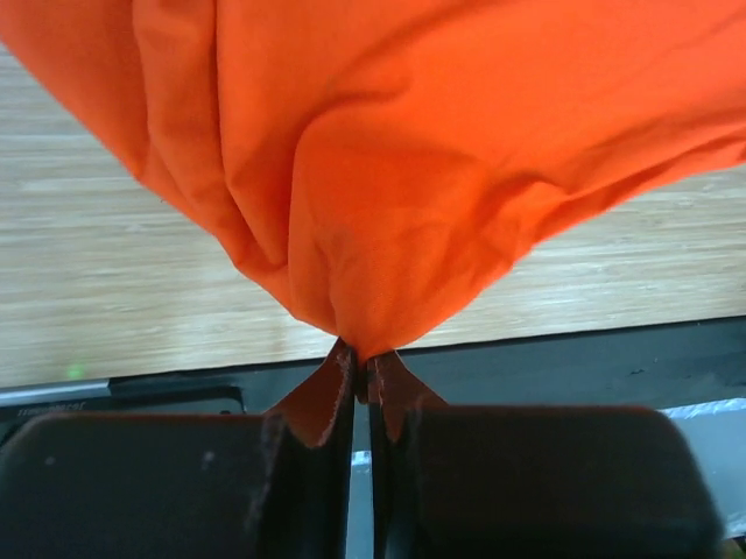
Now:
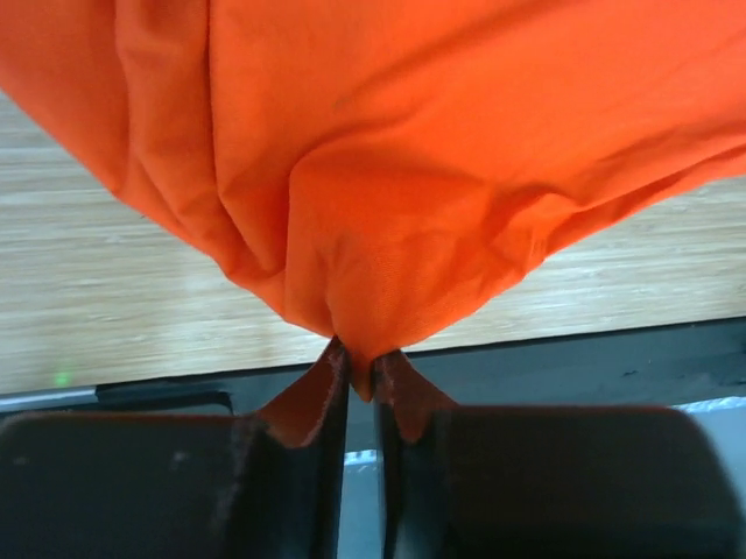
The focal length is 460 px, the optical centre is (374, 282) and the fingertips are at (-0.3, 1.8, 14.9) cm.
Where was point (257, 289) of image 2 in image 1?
[264, 282]
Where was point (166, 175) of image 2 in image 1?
[179, 161]
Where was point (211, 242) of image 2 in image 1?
[222, 231]
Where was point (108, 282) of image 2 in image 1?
[127, 271]
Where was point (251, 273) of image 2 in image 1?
[259, 265]
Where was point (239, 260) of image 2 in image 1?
[248, 250]
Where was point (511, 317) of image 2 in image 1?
[520, 312]
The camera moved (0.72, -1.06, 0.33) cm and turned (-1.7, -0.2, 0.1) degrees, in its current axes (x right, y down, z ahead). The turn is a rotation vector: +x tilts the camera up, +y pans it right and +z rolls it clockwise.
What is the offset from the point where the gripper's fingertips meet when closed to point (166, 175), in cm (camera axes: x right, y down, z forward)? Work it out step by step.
Same point in image 1: (179, 161)
Lens distortion: small
Without the rotation = (179, 161) rotated by (1.7, 0.2, -0.1) degrees = (179, 147)
Parallax in y = 147 - 175 = -28 px
Pixels from centre = 147 - 282 = -135 px
Depth = (focal length * move down - pixels from centre * move ahead) / parallax = (460 * (-1.06) - (-135) * 0.33) / (-28) = (-487.6 - (-44.55)) / (-28) = -443.05 / (-28) = 15.8 cm
Right of the camera = (x - centre x) * depth / focal length = (166 - 374) * 15.8 / 460 = -7.1 cm
Down from the camera = (y - centre y) * depth / focal length = (175 - 282) * 15.8 / 460 = -3.7 cm
Offset = (right, down, depth) - fingertips = (-7.1, -3.7, 15.8) - (-0.3, 1.8, 14.9) = (-6.8, -5.5, 0.9) cm
Would the fingertips close on that exact spot? no
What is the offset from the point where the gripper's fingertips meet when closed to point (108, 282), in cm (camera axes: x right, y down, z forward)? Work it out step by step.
Same point in image 1: (127, 271)
Lens distortion: small
Without the rotation = (127, 271) rotated by (1.7, 0.2, -0.1) degrees = (129, 258)
Parallax in y = 258 - 282 = -24 px
Pixels from centre = 258 - 282 = -24 px
Depth = (focal length * move down - pixels from centre * move ahead) / parallax = (460 * (-1.06) - (-24) * 0.33) / (-24) = (-487.6 - (-7.92)) / (-24) = -479.68 / (-24) = 20.0 cm
Right of the camera = (x - centre x) * depth / focal length = (108 - 374) * 20.0 / 460 = -11.6 cm
Down from the camera = (y - centre y) * depth / focal length = (282 - 282) * 20.0 / 460 = 0.0 cm
Offset = (right, down, depth) - fingertips = (-11.6, 0.0, 20.0) - (-0.3, 1.8, 14.9) = (-11.3, -1.8, 5.1) cm
Would the fingertips close on that exact spot? no
